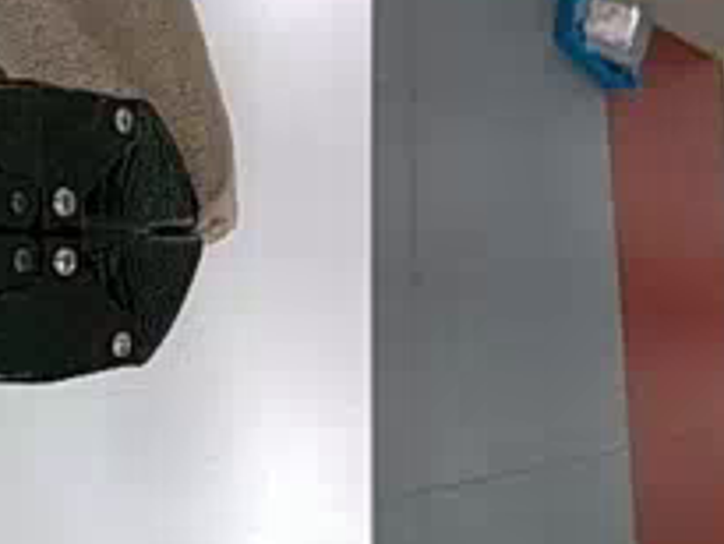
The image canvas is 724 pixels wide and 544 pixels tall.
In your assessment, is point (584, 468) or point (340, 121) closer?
point (340, 121)

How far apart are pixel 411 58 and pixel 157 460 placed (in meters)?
1.400

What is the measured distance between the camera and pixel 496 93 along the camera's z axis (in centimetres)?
182.1

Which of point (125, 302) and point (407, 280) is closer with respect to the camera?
point (125, 302)

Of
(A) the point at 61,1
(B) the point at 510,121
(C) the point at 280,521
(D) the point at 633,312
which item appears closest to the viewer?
(A) the point at 61,1

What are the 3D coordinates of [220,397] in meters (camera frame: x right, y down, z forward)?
(-0.070, 0.063, 0.403)

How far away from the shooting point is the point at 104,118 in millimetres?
197

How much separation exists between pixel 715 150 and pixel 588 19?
0.908m

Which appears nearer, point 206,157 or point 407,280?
point 206,157

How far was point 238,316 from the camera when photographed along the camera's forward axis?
16.24 inches

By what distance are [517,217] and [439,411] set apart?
0.524 metres

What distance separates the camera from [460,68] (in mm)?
1747

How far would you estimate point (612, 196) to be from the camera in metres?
2.115

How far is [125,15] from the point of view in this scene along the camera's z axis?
0.322 metres

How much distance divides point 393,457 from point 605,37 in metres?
1.251

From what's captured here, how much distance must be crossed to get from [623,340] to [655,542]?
56.4cm

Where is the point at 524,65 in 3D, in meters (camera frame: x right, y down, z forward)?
(0.417, -0.530, 1.904)

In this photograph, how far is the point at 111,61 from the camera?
12.55 inches

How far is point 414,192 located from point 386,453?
53.3 cm

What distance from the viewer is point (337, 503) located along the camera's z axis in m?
0.440

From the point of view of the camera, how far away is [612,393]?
2015 millimetres

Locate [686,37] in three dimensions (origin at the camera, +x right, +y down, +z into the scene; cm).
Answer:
(110.9, -80.3, 246.3)

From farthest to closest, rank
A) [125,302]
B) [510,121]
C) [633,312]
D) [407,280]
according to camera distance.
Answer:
[633,312] > [510,121] > [407,280] > [125,302]
